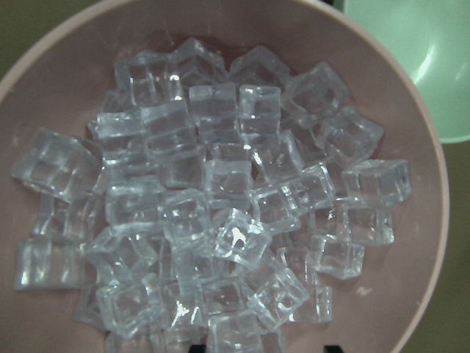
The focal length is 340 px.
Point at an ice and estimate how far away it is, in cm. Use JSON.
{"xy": [313, 95], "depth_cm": 16.7}
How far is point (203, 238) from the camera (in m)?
0.171
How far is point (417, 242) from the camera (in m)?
0.166
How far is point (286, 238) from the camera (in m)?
0.206
